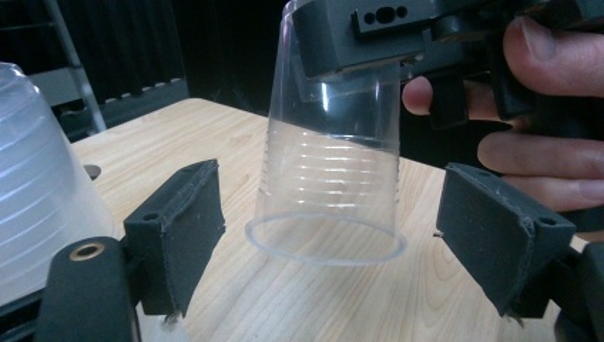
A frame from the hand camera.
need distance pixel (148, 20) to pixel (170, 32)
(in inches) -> 6.6 inches
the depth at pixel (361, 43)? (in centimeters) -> 9.8 centimeters
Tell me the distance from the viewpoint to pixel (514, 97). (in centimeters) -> 11.4 centimeters
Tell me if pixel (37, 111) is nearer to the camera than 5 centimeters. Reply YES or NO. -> NO
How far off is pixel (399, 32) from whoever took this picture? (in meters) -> 0.098 meters
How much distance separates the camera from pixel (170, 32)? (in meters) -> 2.205 meters
